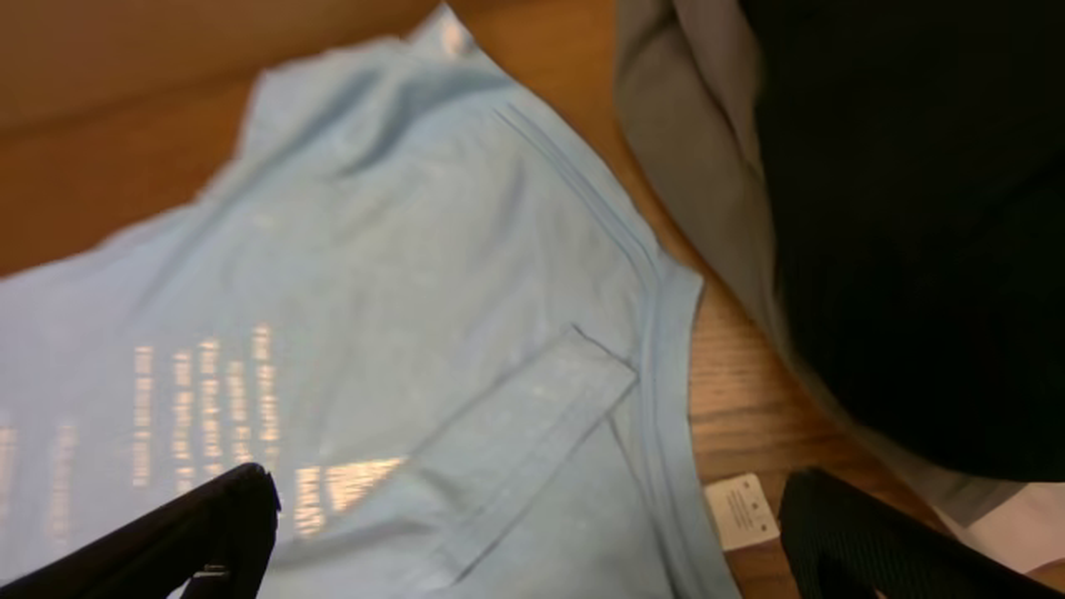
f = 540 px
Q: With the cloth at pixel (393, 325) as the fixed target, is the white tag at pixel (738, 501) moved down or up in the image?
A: up
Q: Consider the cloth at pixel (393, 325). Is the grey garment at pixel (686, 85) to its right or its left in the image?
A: right
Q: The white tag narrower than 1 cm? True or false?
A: false
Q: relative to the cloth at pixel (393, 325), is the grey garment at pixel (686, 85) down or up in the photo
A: up
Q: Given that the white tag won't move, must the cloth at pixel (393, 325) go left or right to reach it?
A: right
